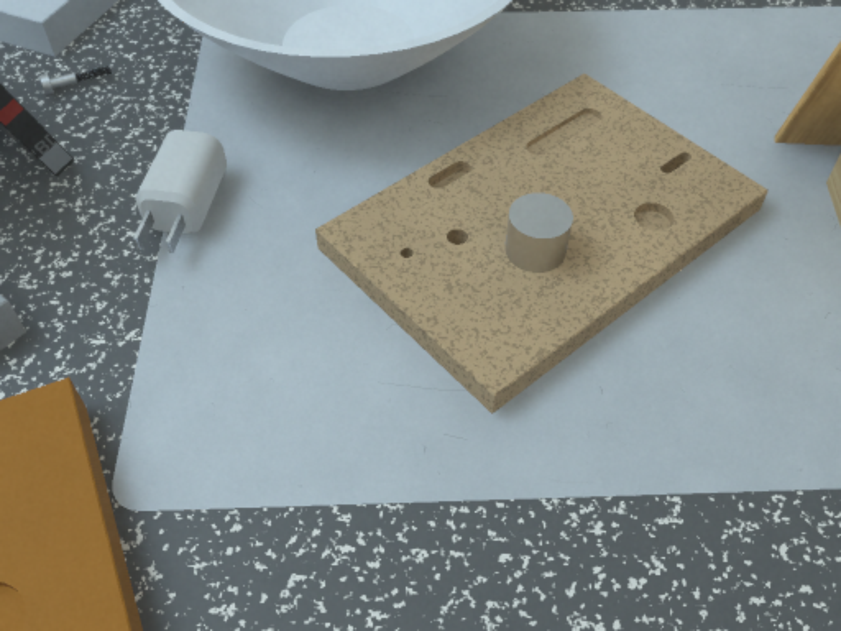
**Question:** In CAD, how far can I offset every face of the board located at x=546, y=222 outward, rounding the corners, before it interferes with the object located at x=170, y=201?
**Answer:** 5cm.

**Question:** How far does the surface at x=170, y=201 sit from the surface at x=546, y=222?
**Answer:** 14cm.

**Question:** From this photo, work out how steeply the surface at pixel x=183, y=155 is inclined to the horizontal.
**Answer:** 1°.

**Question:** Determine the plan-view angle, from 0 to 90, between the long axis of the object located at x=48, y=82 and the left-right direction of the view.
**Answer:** 24°.

